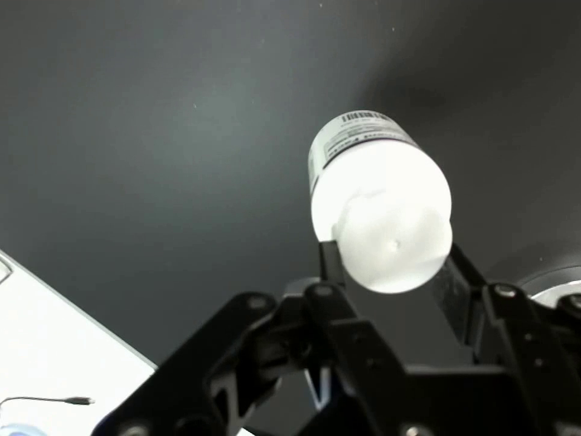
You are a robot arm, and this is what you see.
Work out which of point (92, 356) and point (426, 203) is closer to the camera. point (426, 203)
Tell me the distance between the camera and the white bottle at (380, 200). Report lengths in millimeters. Just the number. 160
What is the direct line distance between point (282, 19) and the white bottle at (380, 200) (millimeters)? Just the number. 199
